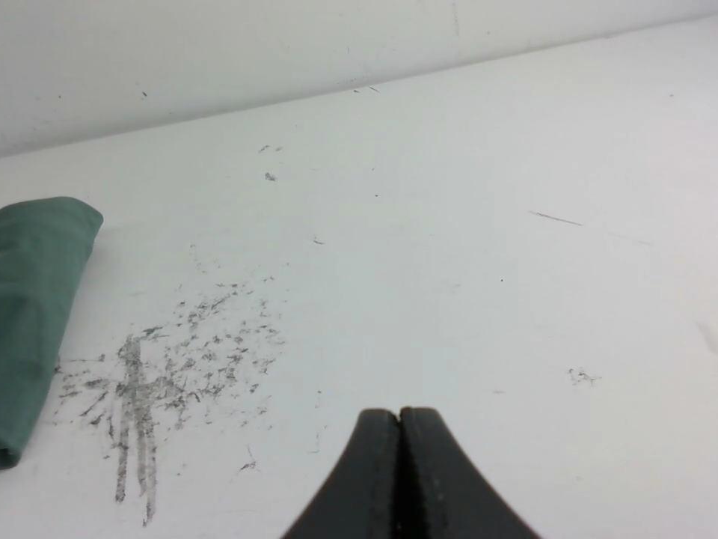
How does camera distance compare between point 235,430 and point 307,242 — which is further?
point 307,242

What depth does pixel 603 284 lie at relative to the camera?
0.368 m

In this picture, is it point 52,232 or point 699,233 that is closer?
point 699,233

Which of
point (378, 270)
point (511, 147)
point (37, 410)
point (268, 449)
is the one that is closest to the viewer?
point (268, 449)

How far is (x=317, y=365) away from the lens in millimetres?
351

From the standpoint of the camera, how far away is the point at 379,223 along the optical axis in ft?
1.550

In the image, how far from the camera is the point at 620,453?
27.0 centimetres

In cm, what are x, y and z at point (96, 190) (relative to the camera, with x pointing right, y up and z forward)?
(-23.3, 7.0, 61.5)

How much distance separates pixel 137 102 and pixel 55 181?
144 mm

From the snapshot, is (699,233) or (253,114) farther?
(253,114)

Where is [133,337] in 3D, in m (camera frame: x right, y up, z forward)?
(-0.133, -0.040, 0.404)

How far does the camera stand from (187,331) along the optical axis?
0.400 meters

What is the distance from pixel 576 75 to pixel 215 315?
0.447m

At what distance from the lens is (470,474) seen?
0.296ft

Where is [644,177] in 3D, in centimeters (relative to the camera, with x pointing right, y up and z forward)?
(19.6, 6.3, 46.4)

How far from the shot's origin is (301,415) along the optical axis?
32.2 centimetres

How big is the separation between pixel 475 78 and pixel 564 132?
0.185 meters

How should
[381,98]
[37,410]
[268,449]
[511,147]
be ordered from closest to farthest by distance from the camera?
[268,449] → [37,410] → [511,147] → [381,98]

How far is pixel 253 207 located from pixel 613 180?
0.871ft

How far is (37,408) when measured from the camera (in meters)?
0.354

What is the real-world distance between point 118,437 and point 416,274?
18.7 centimetres

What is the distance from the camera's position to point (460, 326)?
14.09 inches

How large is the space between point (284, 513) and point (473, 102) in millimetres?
478
